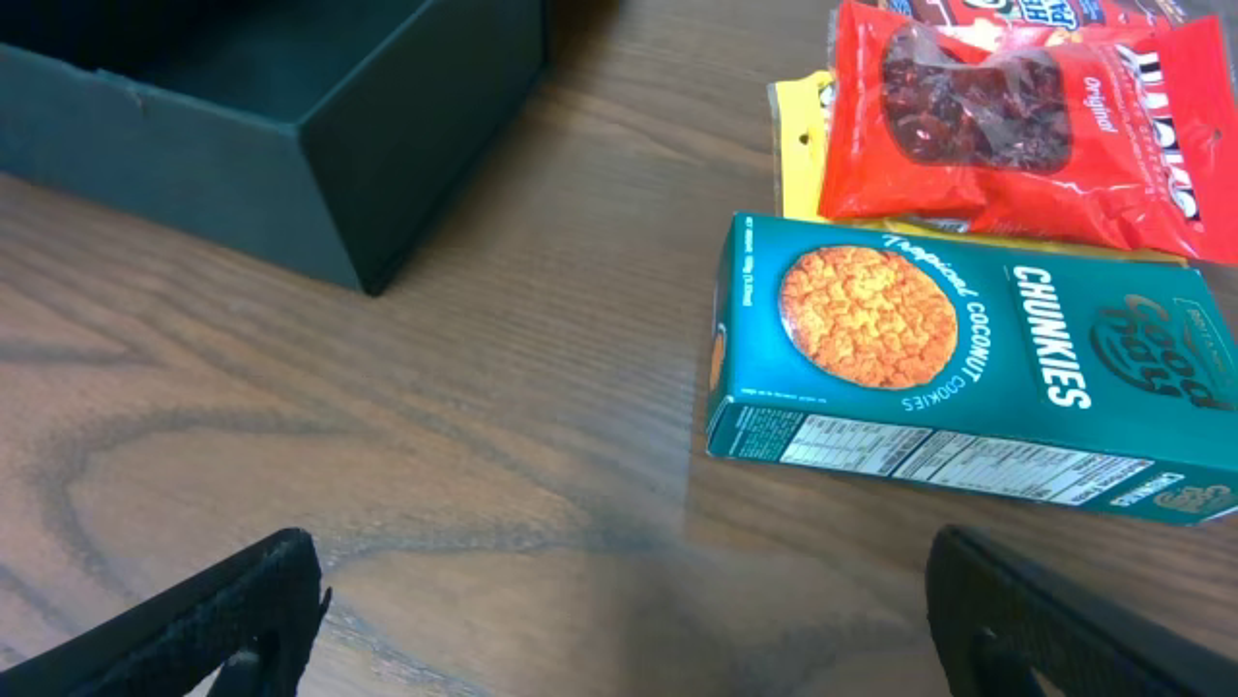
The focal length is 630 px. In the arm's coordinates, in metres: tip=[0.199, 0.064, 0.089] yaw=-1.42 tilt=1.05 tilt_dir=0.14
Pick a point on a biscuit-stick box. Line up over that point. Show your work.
Biscuit-stick box: pixel (952, 364)
Going straight down, the gripper lands at: (605, 679)
Gap right in the picture ≈ 0.103 m
Gap up in the picture ≈ 0.078 m
Picture right, in the arm's axes = (cos(yaw), sin(yaw)) = (cos(-1.42), sin(-1.42)) = (0.150, -0.989)
Picture up, in the arm's axes = (-sin(yaw), cos(yaw)) = (0.989, 0.150)
Move = gap right · picture right + gap up · picture up = 0.103 · (0.150, -0.989) + 0.078 · (0.989, 0.150) = (0.093, -0.090) m
Goal = tip + move = (0.199, 0.064) + (0.093, -0.090) = (0.292, -0.026) m
Length of the move = √(0.093² + (-0.090)²) = 0.129 m
Lined up already (within 0.02 m)? 0.129 ≥ 0.02, so no
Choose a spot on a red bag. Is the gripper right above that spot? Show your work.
Red bag: pixel (1064, 144)
Going straight down, the gripper lands at: (605, 679)
Gap right in the picture ≈ 0.171 m
Gap up in the picture ≈ 0.174 m
Picture right, in the arm's axes = (cos(yaw), sin(yaw)) = (cos(-1.42), sin(-1.42)) = (0.150, -0.989)
Picture up, in the arm's axes = (-sin(yaw), cos(yaw)) = (0.989, 0.150)
Move = gap right · picture right + gap up · picture up = 0.171 · (0.150, -0.989) + 0.174 · (0.989, 0.150) = (0.198, -0.143) m
Goal = tip + move = (0.199, 0.064) + (0.198, -0.143) = (0.397, -0.079) m
Length of the move = √(0.198² + (-0.143)²) = 0.244 m
Lined up (within 0.02 m)? 0.244 ≥ 0.02, so no
